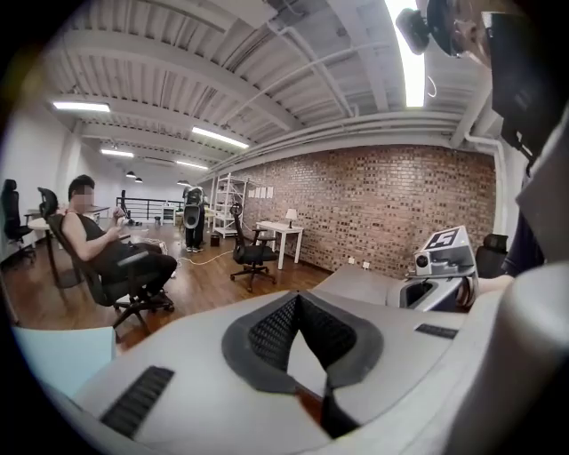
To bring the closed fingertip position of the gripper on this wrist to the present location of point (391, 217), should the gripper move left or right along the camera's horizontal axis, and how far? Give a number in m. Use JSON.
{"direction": "right", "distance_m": 1.409}

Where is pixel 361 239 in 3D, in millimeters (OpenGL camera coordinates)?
(1046, -289, -2025)

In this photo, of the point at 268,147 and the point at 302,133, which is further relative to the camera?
the point at 268,147

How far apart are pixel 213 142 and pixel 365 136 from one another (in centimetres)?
416.0

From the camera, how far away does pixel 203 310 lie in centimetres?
103.8

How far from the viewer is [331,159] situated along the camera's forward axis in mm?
2343

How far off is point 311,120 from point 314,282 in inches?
118.30

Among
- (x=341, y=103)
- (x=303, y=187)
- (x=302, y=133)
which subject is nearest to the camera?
(x=341, y=103)

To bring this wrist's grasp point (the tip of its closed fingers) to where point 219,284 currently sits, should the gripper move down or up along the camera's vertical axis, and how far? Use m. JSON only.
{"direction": "down", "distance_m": 0.787}

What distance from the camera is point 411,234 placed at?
157.5cm

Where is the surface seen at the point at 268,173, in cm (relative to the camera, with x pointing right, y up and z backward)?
(-74.8, 127.6, -339.7)

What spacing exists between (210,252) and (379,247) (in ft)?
10.343

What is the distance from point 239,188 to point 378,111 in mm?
4138

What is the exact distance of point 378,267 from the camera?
184.4cm

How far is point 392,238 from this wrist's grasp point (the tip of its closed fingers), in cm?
216.8

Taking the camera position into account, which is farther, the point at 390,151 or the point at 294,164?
the point at 294,164

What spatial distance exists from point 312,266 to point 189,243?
8.468ft

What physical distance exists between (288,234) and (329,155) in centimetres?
182.1

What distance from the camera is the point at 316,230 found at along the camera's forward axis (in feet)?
8.263

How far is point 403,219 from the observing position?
5.407 feet

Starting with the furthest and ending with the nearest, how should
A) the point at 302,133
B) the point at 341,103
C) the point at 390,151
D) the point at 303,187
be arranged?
the point at 303,187, the point at 302,133, the point at 390,151, the point at 341,103

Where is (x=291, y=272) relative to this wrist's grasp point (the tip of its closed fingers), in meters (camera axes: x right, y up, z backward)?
(-0.097, -0.840, -2.152)

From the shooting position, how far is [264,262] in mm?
2514

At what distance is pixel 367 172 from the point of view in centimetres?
195.8

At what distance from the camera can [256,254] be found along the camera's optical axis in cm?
162.5

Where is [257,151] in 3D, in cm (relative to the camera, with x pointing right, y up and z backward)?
(-100.1, 181.0, -314.5)

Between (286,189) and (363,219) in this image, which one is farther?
(286,189)
